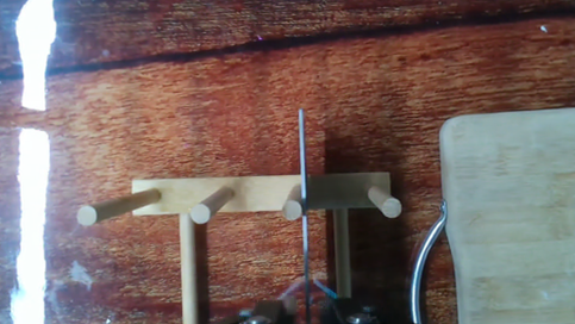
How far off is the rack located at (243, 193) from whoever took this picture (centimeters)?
~33.1 cm.

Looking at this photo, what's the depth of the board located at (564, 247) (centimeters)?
~31.8 cm.

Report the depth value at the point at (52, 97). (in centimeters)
~34.8 cm.

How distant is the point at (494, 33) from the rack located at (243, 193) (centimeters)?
~18.8 cm.

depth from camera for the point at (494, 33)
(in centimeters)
~33.6 cm.

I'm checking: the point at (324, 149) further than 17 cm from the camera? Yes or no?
Yes.

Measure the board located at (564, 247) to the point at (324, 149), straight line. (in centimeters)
~15.8 cm.

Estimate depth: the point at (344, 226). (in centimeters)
~33.6 cm.

